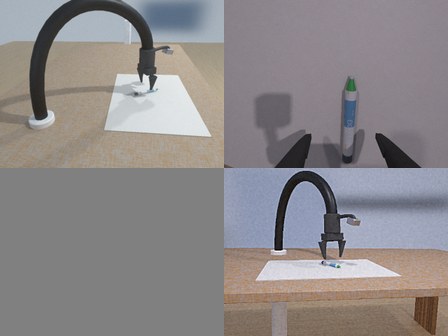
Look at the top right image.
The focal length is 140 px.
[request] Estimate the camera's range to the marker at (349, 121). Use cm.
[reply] 17.8 centimetres
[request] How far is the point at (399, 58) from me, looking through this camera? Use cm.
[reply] 16.9 centimetres
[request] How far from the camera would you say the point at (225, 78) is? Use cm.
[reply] 17.8 centimetres
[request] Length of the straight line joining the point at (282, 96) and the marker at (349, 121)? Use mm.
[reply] 94 millimetres
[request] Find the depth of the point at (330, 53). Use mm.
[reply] 168 millimetres
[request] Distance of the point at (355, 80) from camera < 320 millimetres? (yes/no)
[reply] yes
